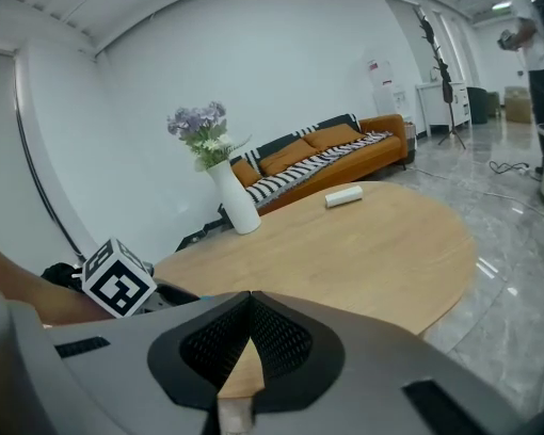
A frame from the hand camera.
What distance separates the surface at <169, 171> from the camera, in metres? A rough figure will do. 1.54
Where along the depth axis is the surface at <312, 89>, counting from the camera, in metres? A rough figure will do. 1.45
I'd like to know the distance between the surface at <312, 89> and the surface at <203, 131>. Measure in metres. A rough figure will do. 1.69
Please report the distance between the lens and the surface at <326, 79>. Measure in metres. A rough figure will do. 1.42
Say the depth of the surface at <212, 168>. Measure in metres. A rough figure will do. 0.42
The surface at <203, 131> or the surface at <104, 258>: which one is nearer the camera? surface at <104, 258>
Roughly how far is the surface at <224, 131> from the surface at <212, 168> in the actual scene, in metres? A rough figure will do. 0.12
